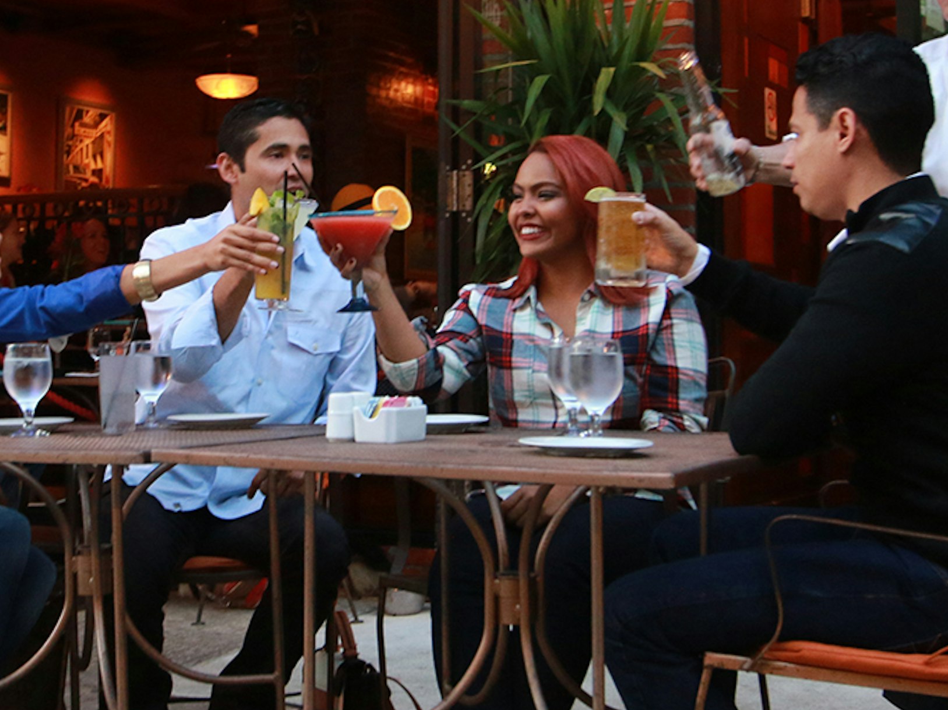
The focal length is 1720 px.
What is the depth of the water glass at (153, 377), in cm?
340.2
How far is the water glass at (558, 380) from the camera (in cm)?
271.1
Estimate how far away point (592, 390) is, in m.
2.672
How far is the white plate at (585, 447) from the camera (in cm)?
263.7
